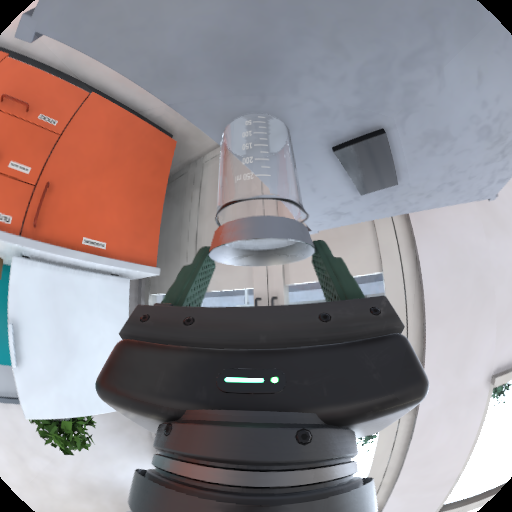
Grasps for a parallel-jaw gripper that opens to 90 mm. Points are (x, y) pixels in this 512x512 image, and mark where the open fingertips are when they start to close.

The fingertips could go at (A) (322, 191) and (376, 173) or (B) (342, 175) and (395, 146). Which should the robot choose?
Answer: B

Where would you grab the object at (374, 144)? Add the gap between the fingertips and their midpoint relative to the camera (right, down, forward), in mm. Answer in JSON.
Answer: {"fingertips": [[341, 176], [400, 157]], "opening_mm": 85, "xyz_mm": [147, -115, 215]}

